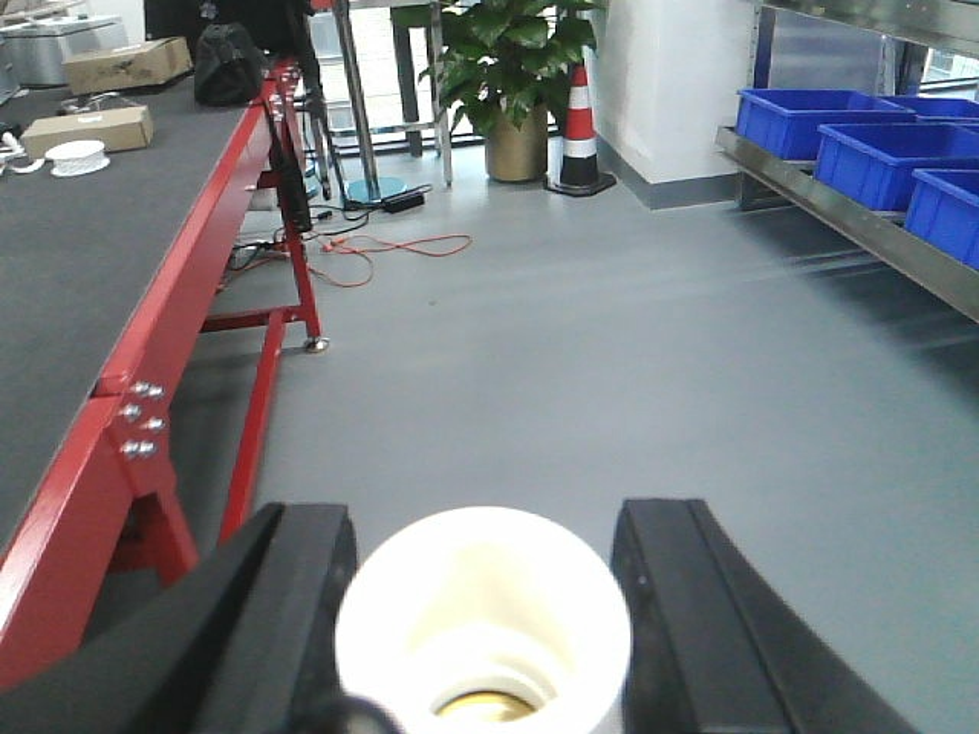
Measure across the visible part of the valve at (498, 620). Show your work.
True size: about 4.1 cm
Endpoints: (337, 620), (629, 620)
Size in pixels = 629 - 337 = 292 px
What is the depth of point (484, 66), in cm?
316.4
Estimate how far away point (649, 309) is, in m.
2.322
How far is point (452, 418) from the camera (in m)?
1.936
